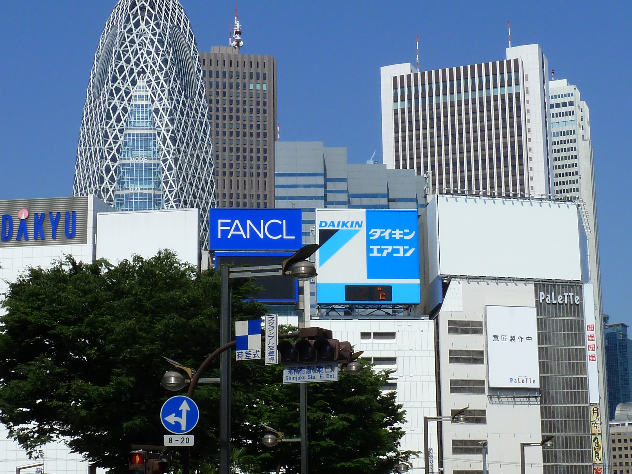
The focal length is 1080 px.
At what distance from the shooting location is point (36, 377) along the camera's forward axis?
45039mm

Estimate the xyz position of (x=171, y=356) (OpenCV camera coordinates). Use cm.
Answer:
(-603, 501, 4497)

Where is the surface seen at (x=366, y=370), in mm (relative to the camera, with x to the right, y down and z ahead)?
(2942, 7760, 62435)

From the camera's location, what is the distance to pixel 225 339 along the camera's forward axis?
935 inches

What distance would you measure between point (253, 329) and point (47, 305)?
61.1 feet

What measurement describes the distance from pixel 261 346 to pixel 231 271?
222cm

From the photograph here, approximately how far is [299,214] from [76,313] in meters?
34.6

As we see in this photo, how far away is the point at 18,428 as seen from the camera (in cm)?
5299

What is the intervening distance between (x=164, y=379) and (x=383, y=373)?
4489cm

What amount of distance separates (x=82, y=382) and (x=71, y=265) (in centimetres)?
987

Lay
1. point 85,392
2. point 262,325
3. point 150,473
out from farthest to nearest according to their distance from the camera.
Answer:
point 85,392
point 262,325
point 150,473

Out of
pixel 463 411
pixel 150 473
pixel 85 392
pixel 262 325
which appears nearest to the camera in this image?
pixel 150 473

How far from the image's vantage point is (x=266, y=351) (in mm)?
26703

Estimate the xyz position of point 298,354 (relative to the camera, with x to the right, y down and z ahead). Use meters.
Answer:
(-0.34, 2.31, 21.19)

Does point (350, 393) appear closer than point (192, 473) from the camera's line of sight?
No

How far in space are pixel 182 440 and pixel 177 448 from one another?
1314 cm

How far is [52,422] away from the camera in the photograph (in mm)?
47130

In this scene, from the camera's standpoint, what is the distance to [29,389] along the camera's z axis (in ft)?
148

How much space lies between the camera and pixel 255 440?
5564cm

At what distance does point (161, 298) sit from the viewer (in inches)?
1825

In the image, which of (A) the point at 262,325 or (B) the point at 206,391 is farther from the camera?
(B) the point at 206,391

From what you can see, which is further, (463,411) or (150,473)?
(463,411)

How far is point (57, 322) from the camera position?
47.0 metres
